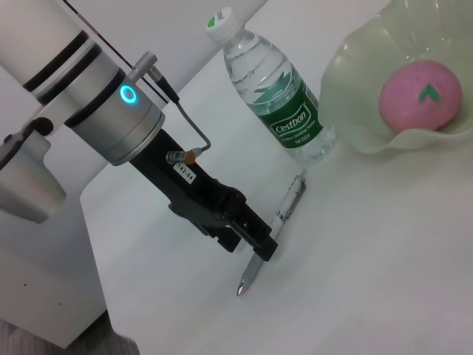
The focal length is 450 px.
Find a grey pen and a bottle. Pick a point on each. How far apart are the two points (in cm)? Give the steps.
Grey pen: pixel (296, 191), depth ≈ 45.6 cm
Bottle: pixel (267, 80), depth ≈ 42.1 cm
Gap across the image ≈ 11.0 cm
Depth gap = 45.6 - 42.1 = 3.5 cm
Total distance = √(gap across the image² + depth gap²) = √(11.0² + 3.5²) = 11.5 cm
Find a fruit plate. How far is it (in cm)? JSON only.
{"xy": [412, 29], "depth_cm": 46.7}
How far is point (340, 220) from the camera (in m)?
0.409
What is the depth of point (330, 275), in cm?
37.8
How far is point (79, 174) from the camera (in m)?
0.828
